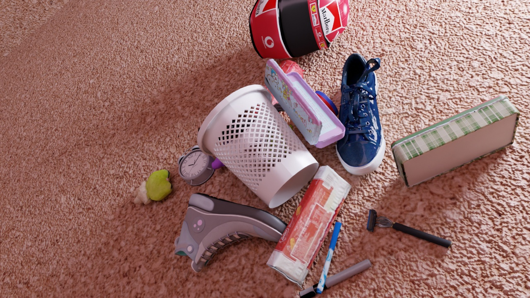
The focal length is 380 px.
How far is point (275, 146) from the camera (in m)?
0.887
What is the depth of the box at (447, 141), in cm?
67.6
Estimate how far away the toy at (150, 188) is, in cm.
99.3
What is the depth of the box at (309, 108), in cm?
79.1
